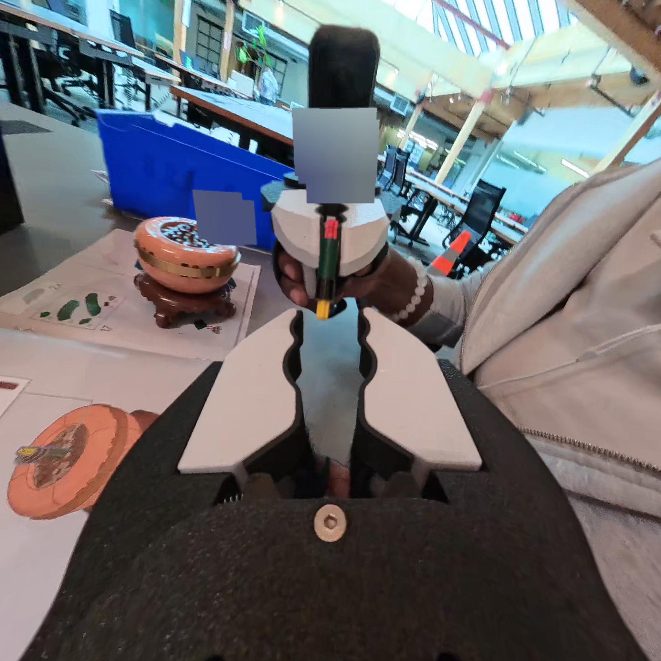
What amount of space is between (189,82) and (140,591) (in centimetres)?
653.2

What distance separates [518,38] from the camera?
476.5 cm

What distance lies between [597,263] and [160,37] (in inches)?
287.39

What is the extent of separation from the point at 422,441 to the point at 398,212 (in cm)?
14.1

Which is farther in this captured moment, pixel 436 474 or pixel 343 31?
pixel 343 31

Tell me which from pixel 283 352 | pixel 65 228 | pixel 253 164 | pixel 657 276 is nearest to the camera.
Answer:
pixel 283 352

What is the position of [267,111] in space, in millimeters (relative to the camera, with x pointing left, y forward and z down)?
(543, 2398, -1892)

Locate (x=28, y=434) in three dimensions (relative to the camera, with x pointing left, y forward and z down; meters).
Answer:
(0.163, 0.150, 0.056)

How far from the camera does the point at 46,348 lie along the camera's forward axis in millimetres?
189

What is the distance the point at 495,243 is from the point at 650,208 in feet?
10.464

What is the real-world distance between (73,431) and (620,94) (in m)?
6.842

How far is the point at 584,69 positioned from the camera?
398.3 cm

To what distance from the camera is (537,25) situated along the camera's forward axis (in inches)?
173.68

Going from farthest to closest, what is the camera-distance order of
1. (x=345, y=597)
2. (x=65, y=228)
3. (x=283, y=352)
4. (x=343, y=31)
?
(x=65, y=228), (x=343, y=31), (x=283, y=352), (x=345, y=597)

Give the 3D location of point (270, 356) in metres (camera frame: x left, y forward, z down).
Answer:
(0.021, 0.097, 0.009)

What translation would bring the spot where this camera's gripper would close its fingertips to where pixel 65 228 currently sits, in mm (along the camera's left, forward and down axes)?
(290, 160, -103)

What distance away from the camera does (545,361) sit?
231mm

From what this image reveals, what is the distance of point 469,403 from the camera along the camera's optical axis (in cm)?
7.8

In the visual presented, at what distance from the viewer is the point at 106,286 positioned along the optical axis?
0.849ft

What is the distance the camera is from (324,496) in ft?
0.594

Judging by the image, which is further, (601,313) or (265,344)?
(601,313)

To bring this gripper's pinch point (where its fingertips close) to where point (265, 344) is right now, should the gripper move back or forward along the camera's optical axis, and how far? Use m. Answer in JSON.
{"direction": "back", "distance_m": 0.042}

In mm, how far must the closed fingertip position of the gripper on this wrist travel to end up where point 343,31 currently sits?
166

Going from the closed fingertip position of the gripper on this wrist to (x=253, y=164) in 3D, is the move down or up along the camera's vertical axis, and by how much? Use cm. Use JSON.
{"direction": "up", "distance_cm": 29.8}

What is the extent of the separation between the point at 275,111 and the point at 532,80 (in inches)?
193.24

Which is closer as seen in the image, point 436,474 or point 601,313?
point 436,474

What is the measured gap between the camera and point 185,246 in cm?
22.1
